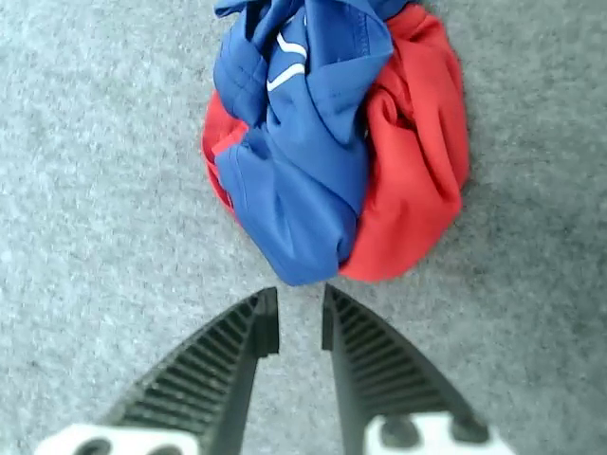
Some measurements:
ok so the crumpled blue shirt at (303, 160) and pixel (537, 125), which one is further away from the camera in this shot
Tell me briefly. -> For the crumpled blue shirt at (303, 160) versus pixel (537, 125), the deeper object is pixel (537, 125).
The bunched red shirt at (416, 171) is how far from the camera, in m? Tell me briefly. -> The bunched red shirt at (416, 171) sits 0.198m from the camera.
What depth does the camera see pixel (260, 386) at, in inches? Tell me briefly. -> Pixel (260, 386) lies at roughly 10.6in from the camera.
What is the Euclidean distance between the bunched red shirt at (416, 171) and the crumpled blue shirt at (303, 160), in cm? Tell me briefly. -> From the bunched red shirt at (416, 171) to the crumpled blue shirt at (303, 160) it is 5.3cm.
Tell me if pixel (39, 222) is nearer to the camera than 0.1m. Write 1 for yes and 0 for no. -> 0
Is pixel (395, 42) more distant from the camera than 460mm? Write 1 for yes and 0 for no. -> 0
